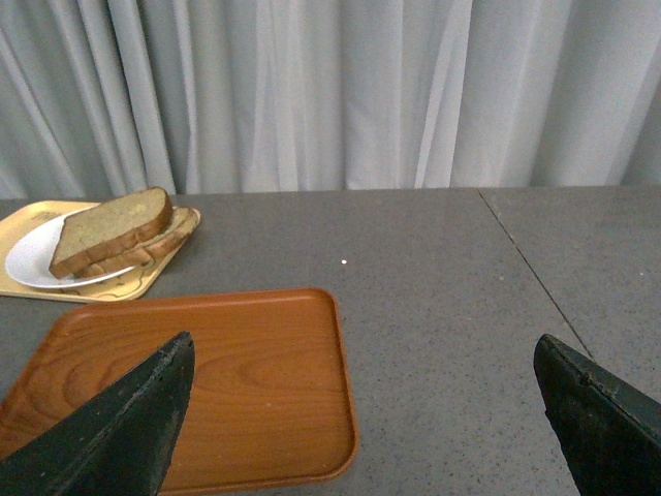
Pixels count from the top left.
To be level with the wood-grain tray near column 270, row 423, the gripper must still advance 15cm.
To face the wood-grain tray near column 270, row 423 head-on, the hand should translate 6cm to the left and 23cm down.
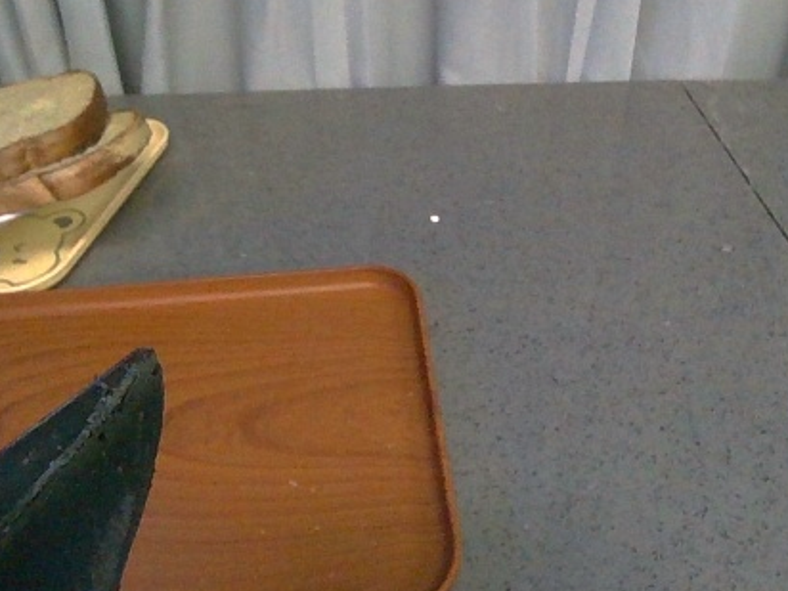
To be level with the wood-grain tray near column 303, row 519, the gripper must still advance 15cm.
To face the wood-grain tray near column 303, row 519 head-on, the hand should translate 6cm to the left and 22cm down.
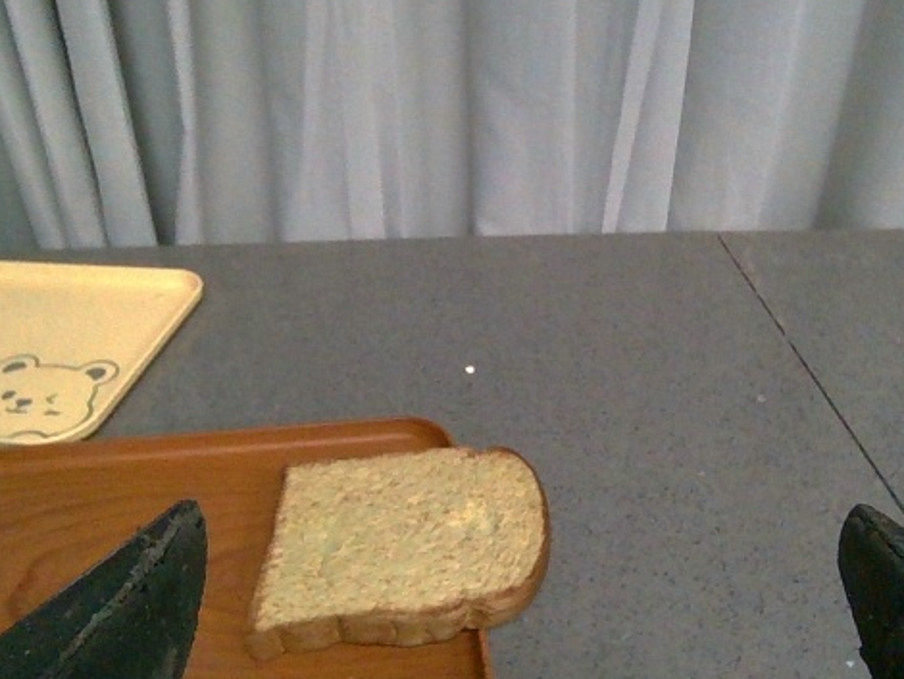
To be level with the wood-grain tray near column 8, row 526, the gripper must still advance 24cm.
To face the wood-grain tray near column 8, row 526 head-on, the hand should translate 26cm to the left and 22cm down.
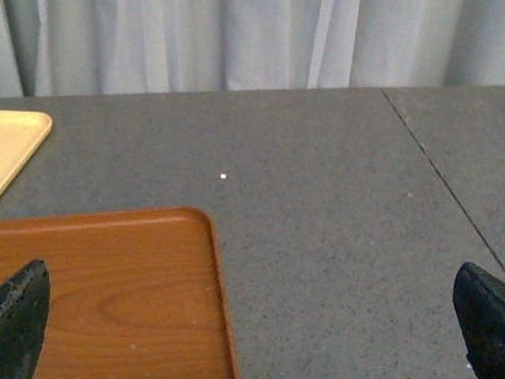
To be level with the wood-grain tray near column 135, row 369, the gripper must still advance 15cm.
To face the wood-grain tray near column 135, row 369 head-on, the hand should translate 6cm to the left and 23cm down.
